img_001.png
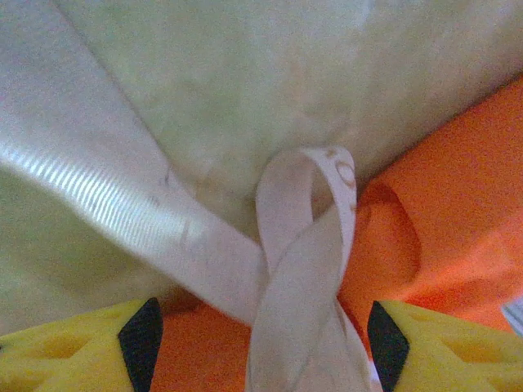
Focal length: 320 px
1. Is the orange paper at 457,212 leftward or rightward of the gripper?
right
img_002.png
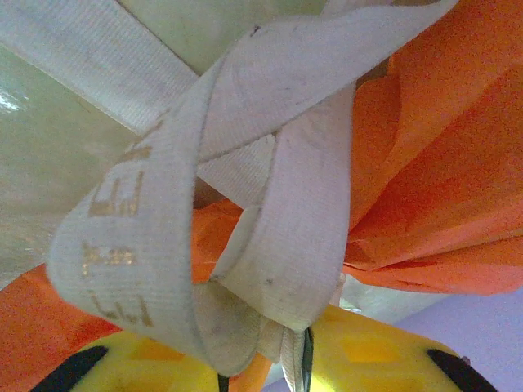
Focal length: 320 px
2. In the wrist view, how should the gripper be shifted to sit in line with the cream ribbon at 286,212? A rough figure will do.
right 0 cm / up 4 cm
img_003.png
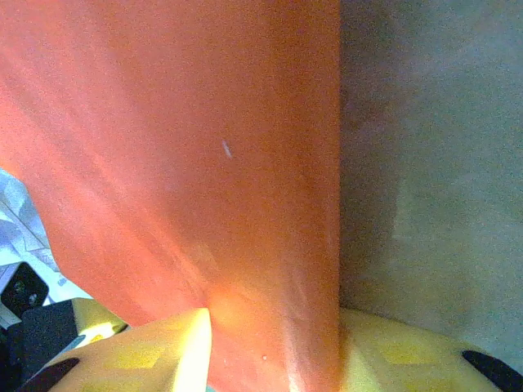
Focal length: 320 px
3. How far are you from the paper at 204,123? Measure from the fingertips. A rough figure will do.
6 cm
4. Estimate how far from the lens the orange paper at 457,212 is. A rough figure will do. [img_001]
11 cm
